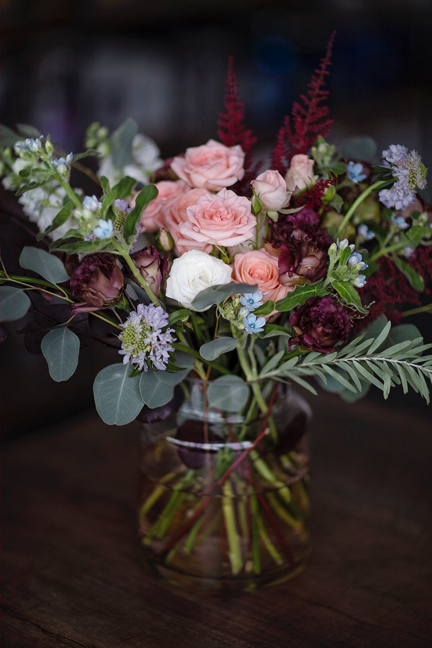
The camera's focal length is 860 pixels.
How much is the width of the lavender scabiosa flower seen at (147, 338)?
About 5.1 cm.
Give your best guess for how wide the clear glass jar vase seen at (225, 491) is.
About 16.7 cm.
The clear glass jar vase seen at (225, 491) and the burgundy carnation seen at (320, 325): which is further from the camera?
I'd go with the clear glass jar vase.
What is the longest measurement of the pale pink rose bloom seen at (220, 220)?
About 6.0 cm, I think.
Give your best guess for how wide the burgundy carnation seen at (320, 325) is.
5.1 cm, roughly.
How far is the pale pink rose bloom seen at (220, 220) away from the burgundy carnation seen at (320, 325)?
About 11.7 cm.
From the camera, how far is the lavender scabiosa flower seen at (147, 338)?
66.9 cm or so.
